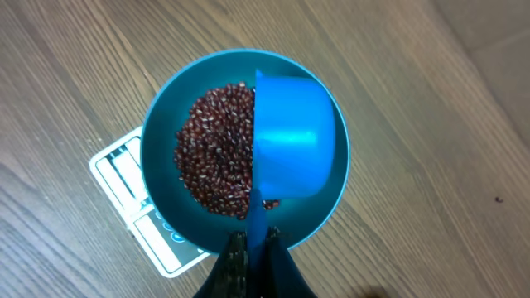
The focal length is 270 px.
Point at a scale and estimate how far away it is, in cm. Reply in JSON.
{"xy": [174, 255], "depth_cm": 28.2}
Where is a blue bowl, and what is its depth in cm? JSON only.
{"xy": [228, 66], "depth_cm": 23.4}
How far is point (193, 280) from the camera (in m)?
0.30
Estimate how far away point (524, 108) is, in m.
0.35
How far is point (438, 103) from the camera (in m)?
0.36
